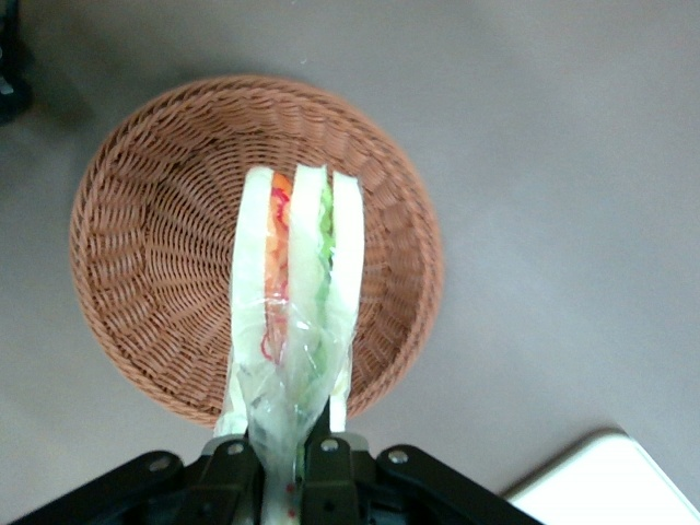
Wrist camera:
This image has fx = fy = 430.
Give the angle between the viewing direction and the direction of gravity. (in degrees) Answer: 14°
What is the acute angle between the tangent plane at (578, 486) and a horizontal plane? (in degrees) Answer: 1°
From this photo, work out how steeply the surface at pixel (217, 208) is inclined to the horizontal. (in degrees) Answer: 7°
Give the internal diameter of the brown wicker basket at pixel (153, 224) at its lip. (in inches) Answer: 10.6 inches
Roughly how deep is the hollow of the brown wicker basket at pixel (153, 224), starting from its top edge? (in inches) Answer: 1.7 inches
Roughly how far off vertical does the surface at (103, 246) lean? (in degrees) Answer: 26°
